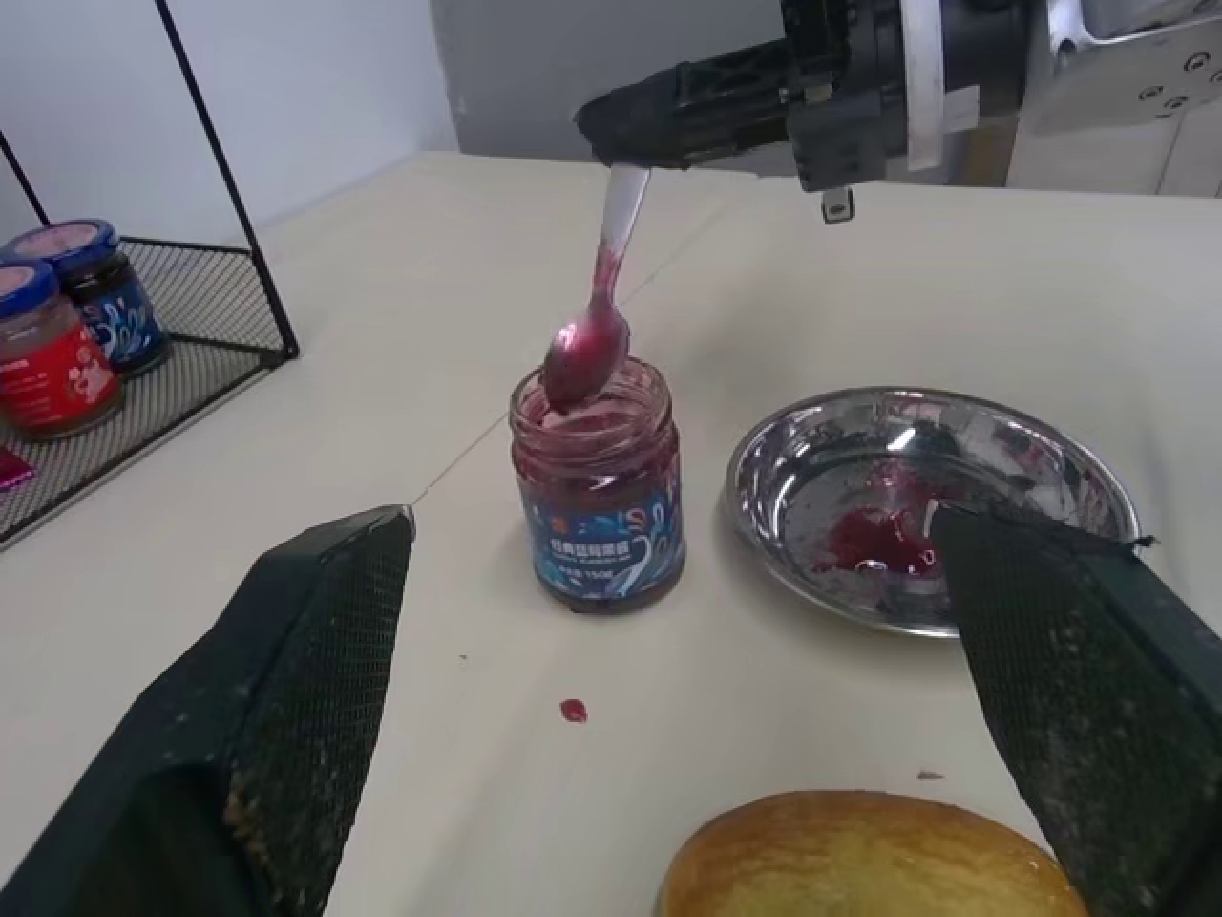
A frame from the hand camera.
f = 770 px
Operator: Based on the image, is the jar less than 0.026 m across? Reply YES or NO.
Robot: NO
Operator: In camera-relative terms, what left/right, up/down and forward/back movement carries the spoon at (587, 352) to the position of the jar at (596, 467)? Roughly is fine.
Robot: 0.00 m to the right; 0.04 m down; 0.00 m back
